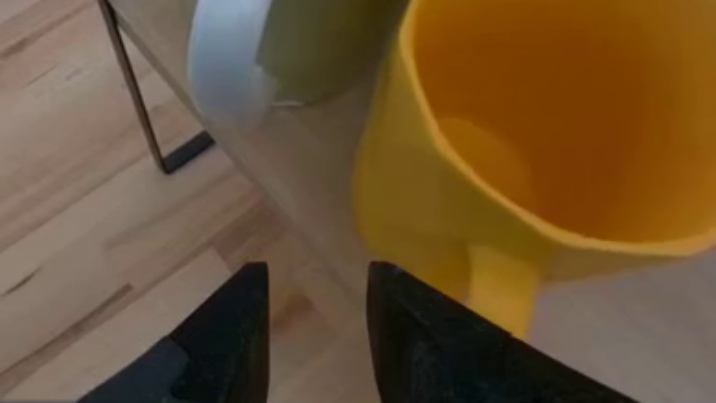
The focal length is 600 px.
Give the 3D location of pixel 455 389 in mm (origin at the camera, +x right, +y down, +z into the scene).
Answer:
(11, 22, 71)

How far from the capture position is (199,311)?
0.081 metres

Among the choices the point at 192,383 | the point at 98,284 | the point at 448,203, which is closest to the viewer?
the point at 192,383

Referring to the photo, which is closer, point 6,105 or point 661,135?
point 661,135

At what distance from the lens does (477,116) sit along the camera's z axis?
0.214 metres

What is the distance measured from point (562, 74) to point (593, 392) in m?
0.139

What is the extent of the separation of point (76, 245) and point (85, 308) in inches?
1.48

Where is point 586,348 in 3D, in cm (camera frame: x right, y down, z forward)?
(8.0, 5.2, 22.5)

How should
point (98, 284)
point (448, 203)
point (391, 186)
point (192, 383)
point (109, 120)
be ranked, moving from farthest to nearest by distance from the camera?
point (109, 120), point (98, 284), point (391, 186), point (448, 203), point (192, 383)

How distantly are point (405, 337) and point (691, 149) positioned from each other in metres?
0.110

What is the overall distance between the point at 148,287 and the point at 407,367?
10.99 inches

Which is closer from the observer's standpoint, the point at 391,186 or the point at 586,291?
the point at 391,186

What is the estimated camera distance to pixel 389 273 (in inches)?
3.95

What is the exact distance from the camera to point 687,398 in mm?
227

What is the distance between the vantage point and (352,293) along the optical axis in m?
0.217

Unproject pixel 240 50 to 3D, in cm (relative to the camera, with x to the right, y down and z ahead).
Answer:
(-2.5, -3.3, 12.6)

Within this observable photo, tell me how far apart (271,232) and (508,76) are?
201 mm

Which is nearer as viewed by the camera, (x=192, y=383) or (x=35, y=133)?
(x=192, y=383)

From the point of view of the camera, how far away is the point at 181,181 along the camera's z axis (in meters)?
0.357

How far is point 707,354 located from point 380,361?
0.185 m

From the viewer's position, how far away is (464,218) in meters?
0.132

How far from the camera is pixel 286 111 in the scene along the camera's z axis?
231 millimetres

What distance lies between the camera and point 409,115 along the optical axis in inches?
5.08
